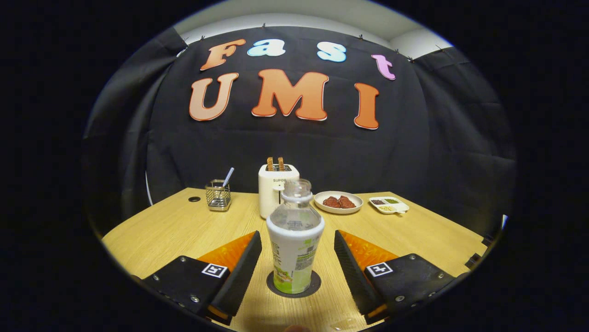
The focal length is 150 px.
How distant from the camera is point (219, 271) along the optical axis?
2.42 inches

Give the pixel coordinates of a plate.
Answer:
[338, 202]

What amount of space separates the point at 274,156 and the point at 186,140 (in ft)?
1.549

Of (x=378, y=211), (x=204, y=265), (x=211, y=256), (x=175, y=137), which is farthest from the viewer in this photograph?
(x=175, y=137)

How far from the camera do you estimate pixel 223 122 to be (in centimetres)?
58.2

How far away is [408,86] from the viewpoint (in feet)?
2.188

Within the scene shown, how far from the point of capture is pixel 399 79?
0.656 metres

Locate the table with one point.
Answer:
(156,235)

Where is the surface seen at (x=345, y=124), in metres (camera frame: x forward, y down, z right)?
(0.644, -0.253, 0.219)

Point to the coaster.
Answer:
(316, 283)

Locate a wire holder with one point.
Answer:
(217, 195)

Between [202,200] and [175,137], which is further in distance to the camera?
[175,137]

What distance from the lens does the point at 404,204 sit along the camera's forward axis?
1.598 ft

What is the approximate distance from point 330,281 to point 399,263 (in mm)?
173

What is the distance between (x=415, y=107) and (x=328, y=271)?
111.5 cm

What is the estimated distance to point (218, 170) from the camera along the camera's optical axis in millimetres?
621

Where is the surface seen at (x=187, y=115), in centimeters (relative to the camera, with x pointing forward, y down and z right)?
(56.3, -33.4, -56.6)

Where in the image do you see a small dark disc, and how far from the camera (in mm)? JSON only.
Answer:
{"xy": [194, 199], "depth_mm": 464}

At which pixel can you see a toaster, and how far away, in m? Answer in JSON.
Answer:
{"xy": [276, 189], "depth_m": 0.371}

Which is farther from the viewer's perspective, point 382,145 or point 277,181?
point 382,145

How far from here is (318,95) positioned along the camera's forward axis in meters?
0.599

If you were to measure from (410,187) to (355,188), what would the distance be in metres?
0.439

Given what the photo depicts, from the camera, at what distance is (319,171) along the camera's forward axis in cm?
66.6
